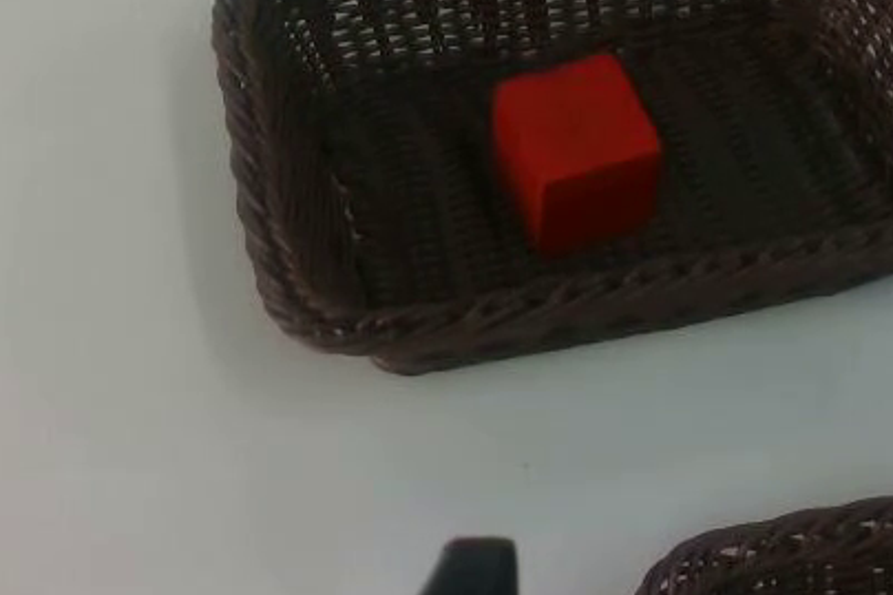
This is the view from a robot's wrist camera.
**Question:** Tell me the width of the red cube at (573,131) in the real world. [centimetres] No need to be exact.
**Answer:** 6

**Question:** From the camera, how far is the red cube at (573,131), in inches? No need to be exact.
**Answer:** 19

